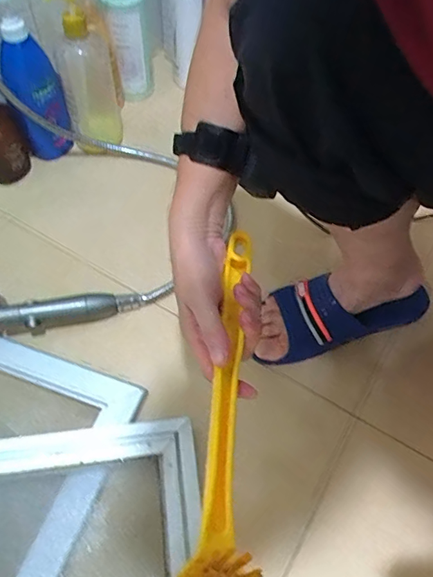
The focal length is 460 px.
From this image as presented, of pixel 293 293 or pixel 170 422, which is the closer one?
pixel 170 422

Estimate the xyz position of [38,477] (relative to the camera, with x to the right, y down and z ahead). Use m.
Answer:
(-0.192, 0.205, 0.490)

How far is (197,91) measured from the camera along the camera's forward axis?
1.384 feet

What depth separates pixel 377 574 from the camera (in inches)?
18.85

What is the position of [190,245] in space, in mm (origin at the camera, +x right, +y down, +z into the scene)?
(-24, -39, 410)

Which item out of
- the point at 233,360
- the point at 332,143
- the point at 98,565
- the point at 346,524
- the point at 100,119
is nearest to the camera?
the point at 332,143

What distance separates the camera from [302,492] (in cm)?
51.9

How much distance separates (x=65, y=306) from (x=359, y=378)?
39.8 cm

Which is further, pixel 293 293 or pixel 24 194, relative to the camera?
pixel 24 194

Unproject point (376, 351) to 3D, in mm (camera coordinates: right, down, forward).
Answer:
(215, 85, 623)

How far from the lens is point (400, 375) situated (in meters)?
0.612

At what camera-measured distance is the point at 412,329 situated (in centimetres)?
64.6

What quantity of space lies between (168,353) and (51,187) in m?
0.372

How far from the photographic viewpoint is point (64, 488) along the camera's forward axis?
49.0 cm

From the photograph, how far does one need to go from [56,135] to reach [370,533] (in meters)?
0.735

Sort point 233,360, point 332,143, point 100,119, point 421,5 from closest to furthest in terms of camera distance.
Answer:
point 421,5
point 332,143
point 233,360
point 100,119

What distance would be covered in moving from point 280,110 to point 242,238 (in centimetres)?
20.3

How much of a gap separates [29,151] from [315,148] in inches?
24.33

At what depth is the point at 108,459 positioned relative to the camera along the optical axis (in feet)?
1.656

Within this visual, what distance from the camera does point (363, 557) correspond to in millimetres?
488

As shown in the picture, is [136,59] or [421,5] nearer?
[421,5]

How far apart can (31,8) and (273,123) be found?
0.575 m

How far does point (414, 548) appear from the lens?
0.493 meters
